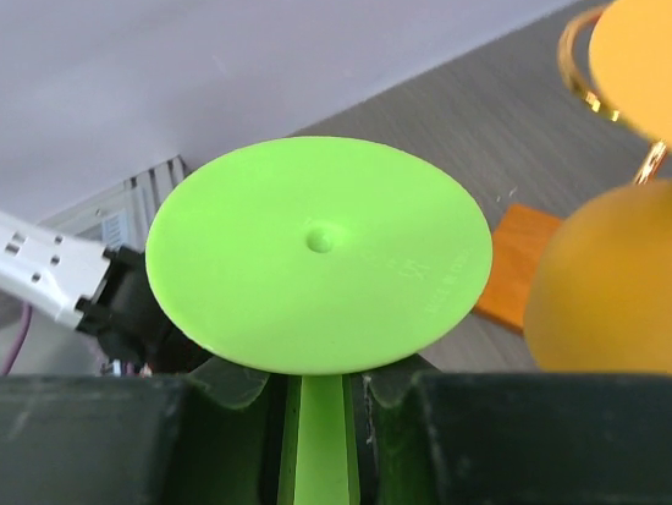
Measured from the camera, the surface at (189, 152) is 69.9 centimeters away.
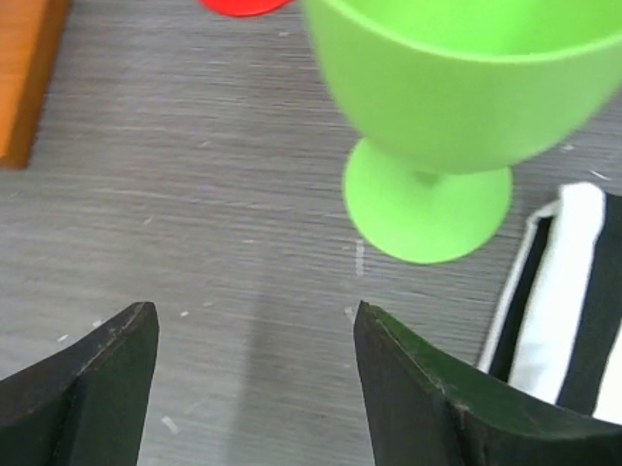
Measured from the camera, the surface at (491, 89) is 10.5 centimeters away.
